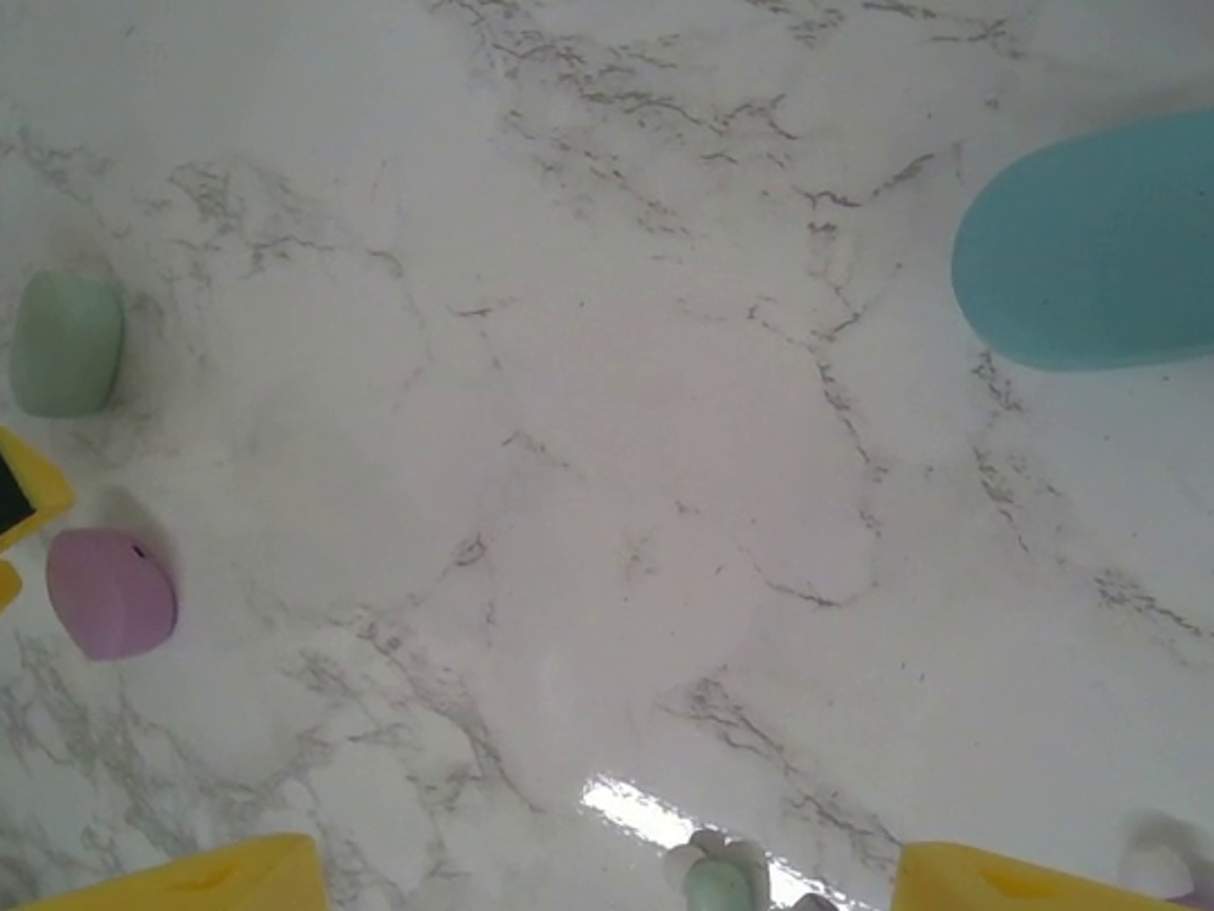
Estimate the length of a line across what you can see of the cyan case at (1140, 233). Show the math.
True size ≈ 4.1 cm
Opposite edges: (1123, 127), (1162, 361)
Size in the image = √((1162 − 1123)² + (361 − 127)²) = 237 px
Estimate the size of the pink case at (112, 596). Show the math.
True size ≈ 5.3 cm
Opposite edges: (102, 527), (121, 658)
Size in the image = √((121 − 102)² + (658 − 527)²) = 132 px
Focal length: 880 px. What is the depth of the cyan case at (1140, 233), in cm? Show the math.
Depth = focal length × true size ÷ size in the image = 880 × 4.1 ÷ 237 = 15.2 cm
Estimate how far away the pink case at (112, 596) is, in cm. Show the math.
Depth = focal length × true size ÷ size in the image = 880 × 5.3 ÷ 132 = 35.3 cm
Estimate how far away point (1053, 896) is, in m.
0.075
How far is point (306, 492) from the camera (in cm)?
30.3
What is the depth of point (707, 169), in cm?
21.8
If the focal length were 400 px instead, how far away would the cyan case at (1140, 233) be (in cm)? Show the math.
Depth = focal length × true size ÷ size in the image = 400 × 4.1 ÷ 237 = 6.9 cm
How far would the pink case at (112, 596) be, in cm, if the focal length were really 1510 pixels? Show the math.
Depth = focal length × true size ÷ size in the image = 1510 × 5.3 ÷ 132 = 60.6 cm
